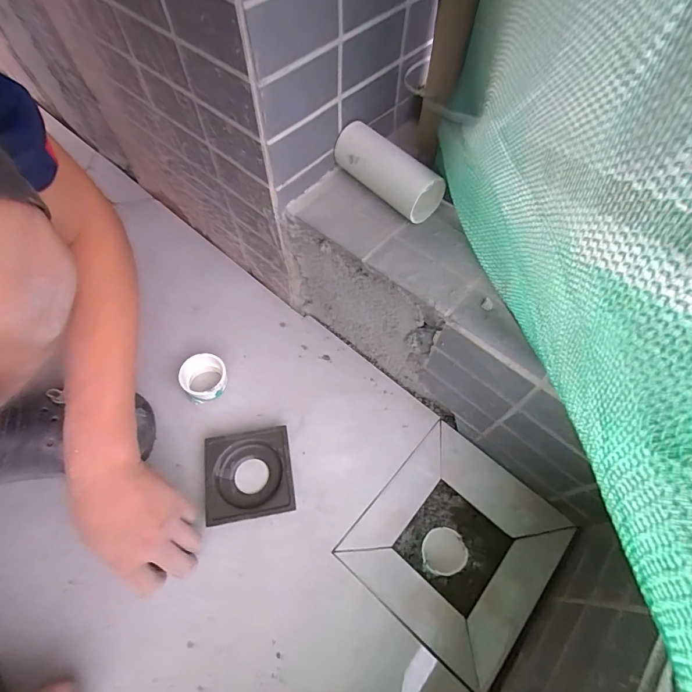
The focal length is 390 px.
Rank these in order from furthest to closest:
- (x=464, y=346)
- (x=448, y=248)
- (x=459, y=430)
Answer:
(x=459, y=430) → (x=448, y=248) → (x=464, y=346)

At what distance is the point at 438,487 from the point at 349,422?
0.136 metres

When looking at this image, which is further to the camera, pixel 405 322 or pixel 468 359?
pixel 405 322

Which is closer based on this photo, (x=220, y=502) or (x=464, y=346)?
(x=464, y=346)

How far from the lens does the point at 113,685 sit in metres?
0.378

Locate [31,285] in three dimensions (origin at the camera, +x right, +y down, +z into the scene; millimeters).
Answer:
(-150, -29, 185)

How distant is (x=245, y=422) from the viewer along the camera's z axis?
0.507 m

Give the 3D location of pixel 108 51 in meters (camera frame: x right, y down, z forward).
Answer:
(-0.264, -0.328, 0.434)

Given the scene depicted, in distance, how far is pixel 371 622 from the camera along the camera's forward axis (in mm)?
407

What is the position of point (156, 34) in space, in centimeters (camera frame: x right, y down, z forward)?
(-17.0, -27.9, 34.9)

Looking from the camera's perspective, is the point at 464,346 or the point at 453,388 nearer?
the point at 464,346

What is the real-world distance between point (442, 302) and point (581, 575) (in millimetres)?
304

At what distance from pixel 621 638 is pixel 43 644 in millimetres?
527

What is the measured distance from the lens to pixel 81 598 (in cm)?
41.3

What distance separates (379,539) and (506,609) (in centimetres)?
14.7

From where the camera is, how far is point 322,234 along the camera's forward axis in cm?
41.2

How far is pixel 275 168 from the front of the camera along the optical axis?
37.9 cm

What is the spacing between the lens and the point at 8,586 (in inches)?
16.66

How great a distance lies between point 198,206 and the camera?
572 millimetres

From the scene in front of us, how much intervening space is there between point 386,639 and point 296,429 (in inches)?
9.55

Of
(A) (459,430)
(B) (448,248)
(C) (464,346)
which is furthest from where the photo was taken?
(A) (459,430)

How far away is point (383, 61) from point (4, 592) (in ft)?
2.294

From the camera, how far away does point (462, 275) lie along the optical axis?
0.386 m
